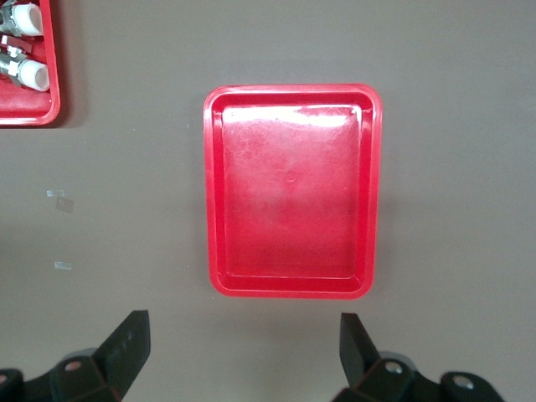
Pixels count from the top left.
Is the robot's tool lined up with the red tray at (293, 150), allowing 2 inches of error? Answer: No
Along the direction of approach, how far does the red tray at (293, 150) lie ahead of the tips? Report lengths in inches. Answer: Roughly 14.3 inches
